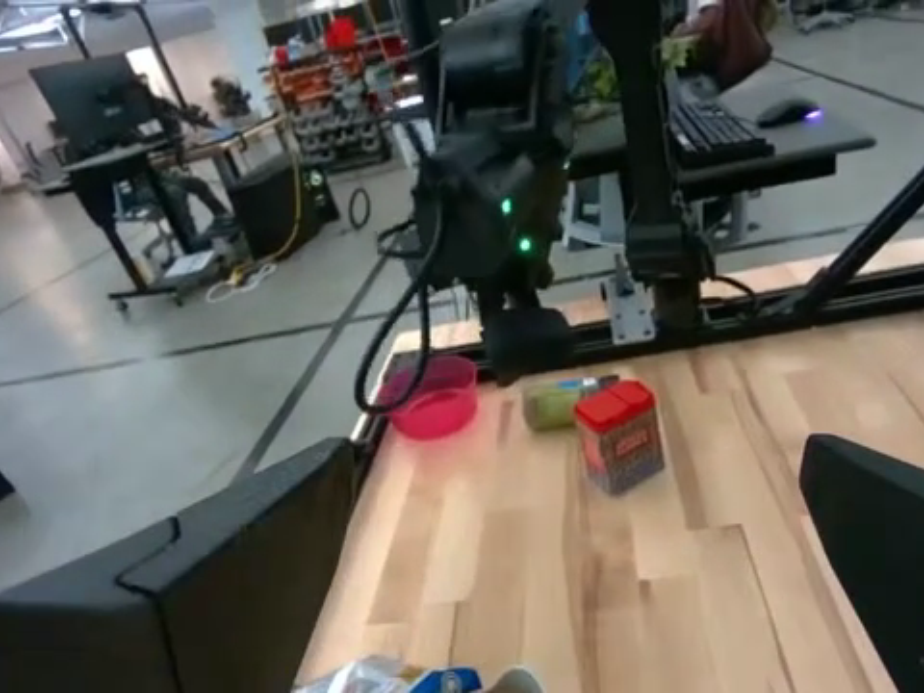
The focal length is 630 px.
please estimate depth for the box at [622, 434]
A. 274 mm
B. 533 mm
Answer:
B
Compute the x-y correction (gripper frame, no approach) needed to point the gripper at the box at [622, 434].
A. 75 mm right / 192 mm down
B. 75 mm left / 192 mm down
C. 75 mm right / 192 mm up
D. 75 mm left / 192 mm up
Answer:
A
